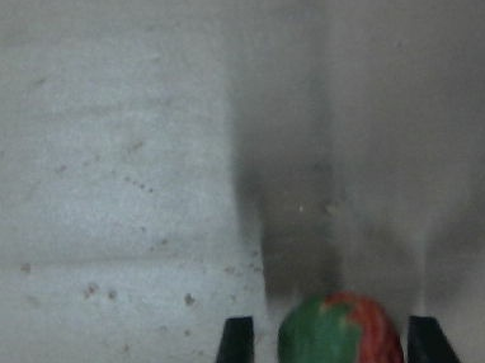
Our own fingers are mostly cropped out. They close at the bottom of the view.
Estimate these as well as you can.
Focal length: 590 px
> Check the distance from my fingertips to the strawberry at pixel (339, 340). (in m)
0.020 metres.
